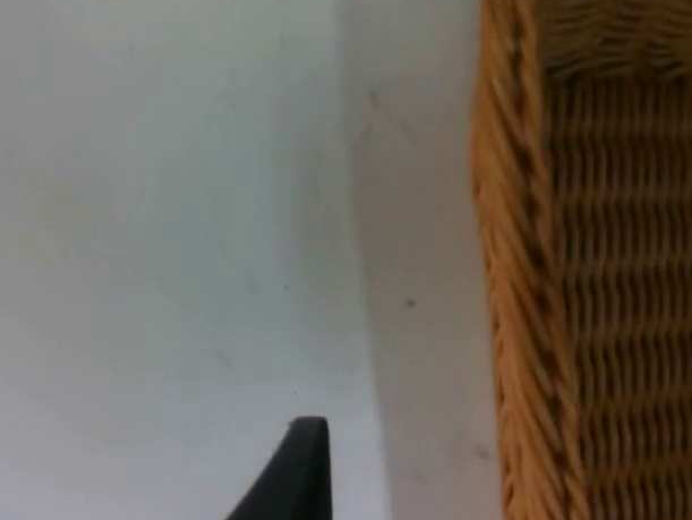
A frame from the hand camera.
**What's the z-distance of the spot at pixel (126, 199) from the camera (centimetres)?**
approx. 21.3 centimetres

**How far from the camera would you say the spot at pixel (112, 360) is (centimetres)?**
approx. 20.7 centimetres

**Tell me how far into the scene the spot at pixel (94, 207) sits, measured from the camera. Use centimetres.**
approx. 21.1 centimetres

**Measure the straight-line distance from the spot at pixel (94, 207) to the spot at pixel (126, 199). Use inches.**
approx. 0.4 inches

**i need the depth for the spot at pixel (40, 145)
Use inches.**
approx. 8.2 inches

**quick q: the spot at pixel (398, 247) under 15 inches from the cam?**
yes

